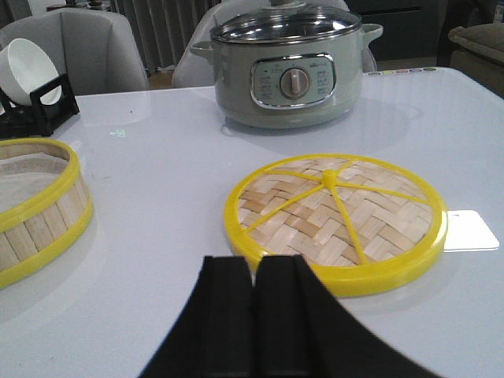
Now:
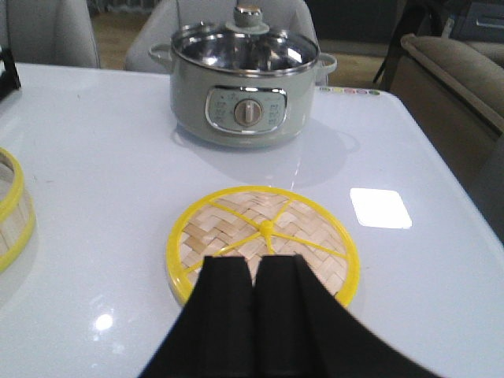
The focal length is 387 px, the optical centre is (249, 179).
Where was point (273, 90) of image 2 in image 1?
[318, 55]
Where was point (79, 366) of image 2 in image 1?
[140, 329]
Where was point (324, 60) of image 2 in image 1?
[367, 27]
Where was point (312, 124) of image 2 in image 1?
[365, 101]
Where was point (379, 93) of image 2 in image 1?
[434, 69]
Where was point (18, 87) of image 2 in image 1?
[77, 112]
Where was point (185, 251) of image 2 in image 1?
[244, 213]
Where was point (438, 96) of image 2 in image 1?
[502, 79]
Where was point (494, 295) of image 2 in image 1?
out of view
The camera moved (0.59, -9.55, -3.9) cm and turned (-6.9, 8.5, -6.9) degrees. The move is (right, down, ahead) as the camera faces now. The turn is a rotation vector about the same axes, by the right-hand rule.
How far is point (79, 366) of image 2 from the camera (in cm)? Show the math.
In image 1: (140, 329)
Lens distortion: small
With the camera's turn undone = (140, 329) rotated by (6.9, -8.5, 6.9) degrees = (65, 267)
Parallax in y = 267 - 366 = -99 px
Pixels from centre = 267 - 179 = 88 px
Depth = (focal length × move down - pixels from centre × move ahead) / parallax = (387 × (-9.55) - 88 × (-3.9)) / (-99) = (-3695.85 - (-343.2)) / (-99) = -3352.65 / (-99) = 33.9 cm
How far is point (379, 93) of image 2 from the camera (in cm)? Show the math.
In image 1: (434, 69)
Lens distortion: small
With the camera's turn undone = (434, 69) rotated by (6.9, -8.5, 6.9) degrees = (387, 45)
Parallax in y = 45 - 93 = -48 px
Pixels from centre = 45 - 179 = -134 px
Depth = (focal length × move down - pixels from centre × move ahead) / parallax = (387 × (-9.55) - (-134) × (-3.9)) / (-48) = (-3695.85 - 522.6) / (-48) = -4218.45 / (-48) = 87.9 cm
